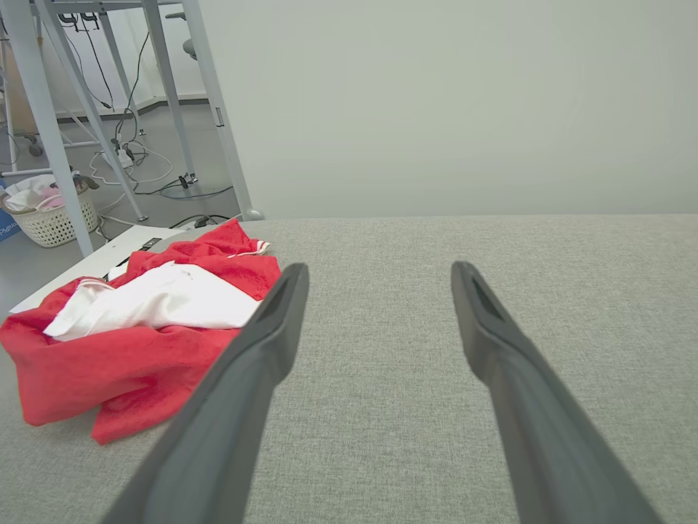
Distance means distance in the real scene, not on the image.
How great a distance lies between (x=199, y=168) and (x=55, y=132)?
2.936ft

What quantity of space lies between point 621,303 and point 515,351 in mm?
296

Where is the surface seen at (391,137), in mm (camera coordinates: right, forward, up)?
(76, 626, 224)

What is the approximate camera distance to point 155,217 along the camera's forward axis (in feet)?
4.426

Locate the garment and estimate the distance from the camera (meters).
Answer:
(132,343), 0.234 meters

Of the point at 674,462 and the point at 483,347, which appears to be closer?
the point at 483,347

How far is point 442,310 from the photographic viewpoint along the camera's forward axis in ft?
1.004

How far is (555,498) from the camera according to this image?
0.051 meters

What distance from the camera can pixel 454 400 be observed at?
0.792 ft

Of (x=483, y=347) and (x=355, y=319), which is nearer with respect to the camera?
(x=483, y=347)

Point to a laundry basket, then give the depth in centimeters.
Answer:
(49, 215), 114.8 centimeters

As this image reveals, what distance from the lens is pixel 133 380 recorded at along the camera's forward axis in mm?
238

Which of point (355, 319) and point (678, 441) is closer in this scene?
point (678, 441)

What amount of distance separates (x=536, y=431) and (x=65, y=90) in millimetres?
3210

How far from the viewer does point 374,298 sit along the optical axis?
32.7 centimetres

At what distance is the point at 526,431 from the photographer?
0.061 m

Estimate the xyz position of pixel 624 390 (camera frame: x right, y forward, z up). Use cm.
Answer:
(18.8, 23.1, -8.8)

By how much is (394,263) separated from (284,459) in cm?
20.7

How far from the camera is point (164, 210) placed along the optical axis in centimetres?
139.8
